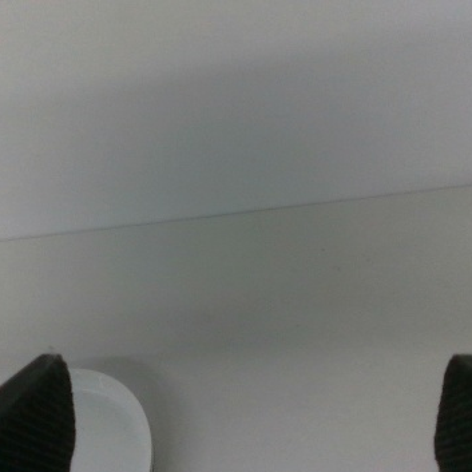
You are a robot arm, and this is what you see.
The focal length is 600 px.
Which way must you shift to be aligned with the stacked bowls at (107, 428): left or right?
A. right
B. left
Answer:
B. left
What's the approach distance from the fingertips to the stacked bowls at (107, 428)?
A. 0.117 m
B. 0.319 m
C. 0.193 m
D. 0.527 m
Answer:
B. 0.319 m
